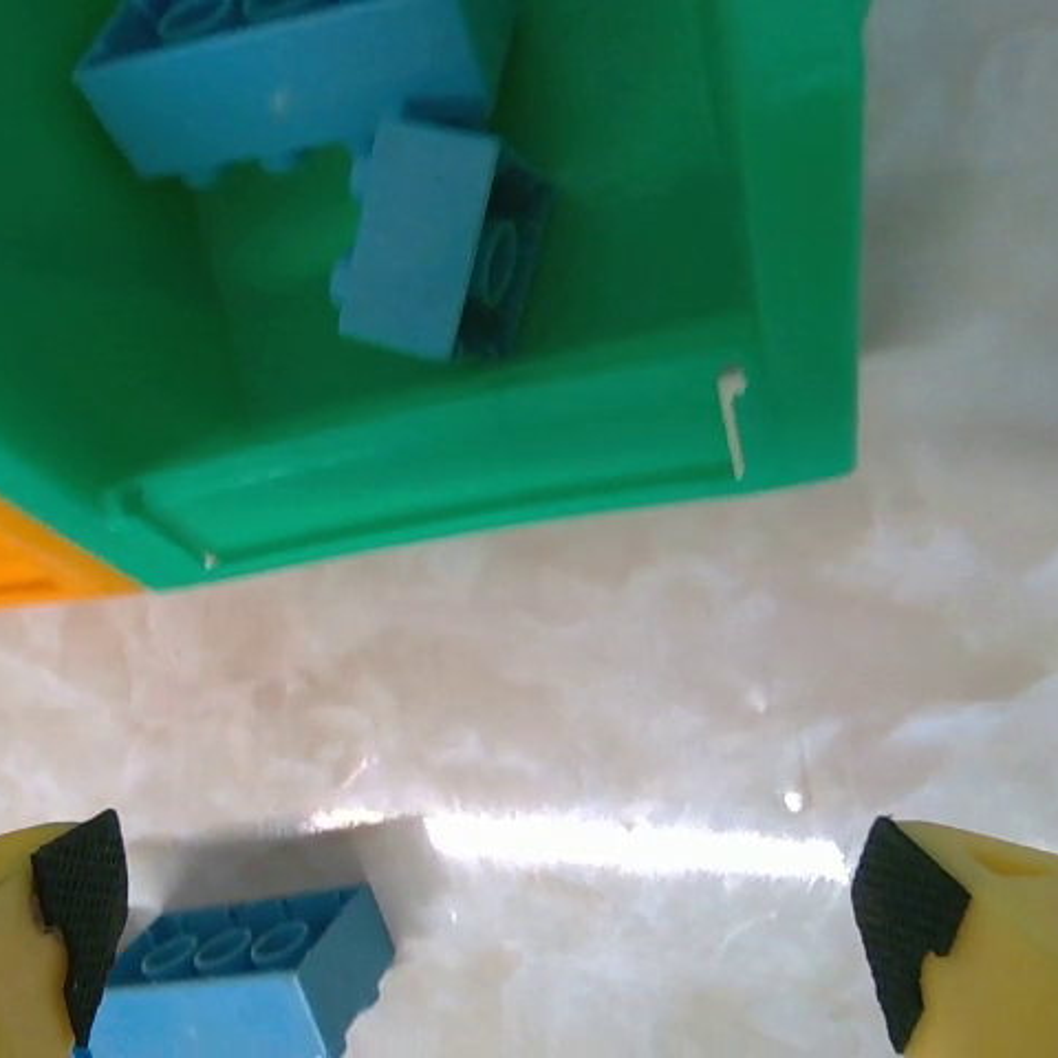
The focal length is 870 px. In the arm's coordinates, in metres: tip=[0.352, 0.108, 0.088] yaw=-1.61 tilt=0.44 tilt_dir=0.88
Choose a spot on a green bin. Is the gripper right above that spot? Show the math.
Green bin: at (503, 430)
Going straight down, the gripper lands at: (627, 652)
Offset right in the picture ≈ -0.010 m
Offset up in the picture ≈ 0.045 m
Picture right, in the arm's axes = (cos(yaw), sin(yaw)) = (cos(-1.61), sin(-1.61)) = (-0.039, -0.999)
Picture up, in the arm's axes = (-sin(yaw), cos(yaw)) = (0.999, -0.039)
Move = offset right * picture right + offset up * picture up = -0.010 * (-0.039, -0.999) + 0.045 * (0.999, -0.039) = (0.045, 0.008) m
Target = tip + move = (0.352, 0.108) + (0.045, 0.008) = (0.397, 0.116) m
Length of the move = sqrt(0.045^2 + 0.008^2) = 0.046 m
Lined up (within 0.02 m)? 0.046 >= 0.02, so no
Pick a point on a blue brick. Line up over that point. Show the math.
Blue brick: at (228, 964)
Going straight down, the gripper lands at: (627, 652)
Offset right in the picture ≈ -0.080 m
Offset up in the picture ≈ -0.073 m
Picture right, in the arm's axes = (cos(yaw), sin(yaw)) = (cos(-1.61), sin(-1.61)) = (-0.039, -0.999)
Picture up, in the arm's axes = (-sin(yaw), cos(yaw)) = (0.999, -0.039)
Move = offset right * picture right + offset up * picture up = -0.080 * (-0.039, -0.999) + (-0.073) * (0.999, -0.039) = (-0.070, 0.083) m
Target = tip + move = (0.352, 0.108) + (-0.070, 0.083) = (0.282, 0.191) m
Length of the move = sqrt((-0.070)^2 + 0.083^2) = 0.109 m
Already lined up (within 0.02 m)? 0.109 >= 0.02, so no
